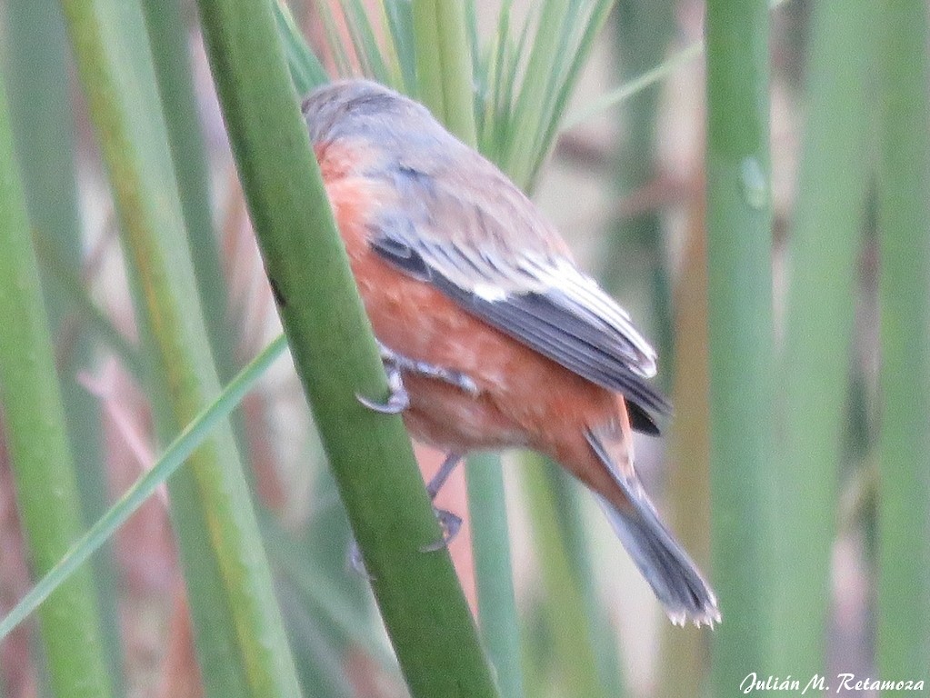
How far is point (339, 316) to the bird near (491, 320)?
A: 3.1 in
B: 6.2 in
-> A
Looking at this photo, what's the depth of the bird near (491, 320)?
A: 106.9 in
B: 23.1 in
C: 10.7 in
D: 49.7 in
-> C
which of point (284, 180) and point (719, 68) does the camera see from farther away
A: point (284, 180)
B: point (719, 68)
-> B
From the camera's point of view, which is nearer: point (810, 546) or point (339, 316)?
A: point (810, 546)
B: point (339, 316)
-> B
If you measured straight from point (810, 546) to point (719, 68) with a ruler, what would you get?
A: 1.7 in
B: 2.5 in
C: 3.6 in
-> B
